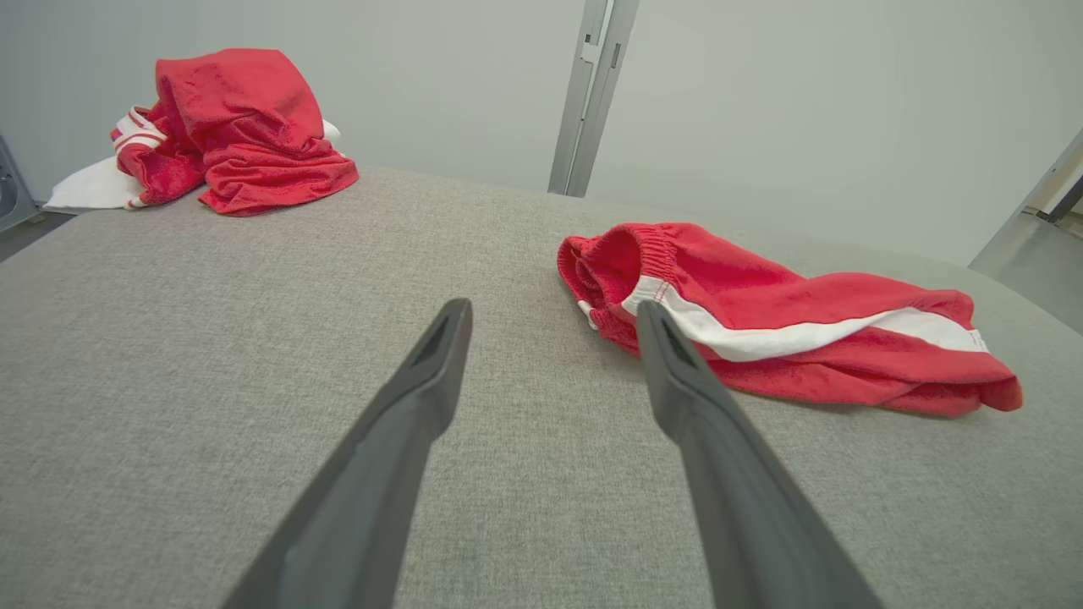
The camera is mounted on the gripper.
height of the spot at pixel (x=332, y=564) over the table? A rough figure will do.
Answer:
Its height is 12 centimetres.
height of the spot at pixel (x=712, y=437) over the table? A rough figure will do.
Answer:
Its height is 13 centimetres.
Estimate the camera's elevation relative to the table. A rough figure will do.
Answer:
It's 18 centimetres up.
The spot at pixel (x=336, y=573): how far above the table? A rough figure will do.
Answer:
It's 12 centimetres up.
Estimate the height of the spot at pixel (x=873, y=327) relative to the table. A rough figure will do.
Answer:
It's 4 centimetres up.
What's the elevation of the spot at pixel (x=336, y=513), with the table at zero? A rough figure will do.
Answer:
Its height is 12 centimetres.
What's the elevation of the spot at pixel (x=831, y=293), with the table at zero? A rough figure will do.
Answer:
Its height is 4 centimetres.
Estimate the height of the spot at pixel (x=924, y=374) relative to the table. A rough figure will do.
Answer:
It's 3 centimetres up.
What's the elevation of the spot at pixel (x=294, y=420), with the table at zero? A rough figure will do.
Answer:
It's 0 centimetres up.
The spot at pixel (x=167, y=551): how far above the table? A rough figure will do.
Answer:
It's 0 centimetres up.
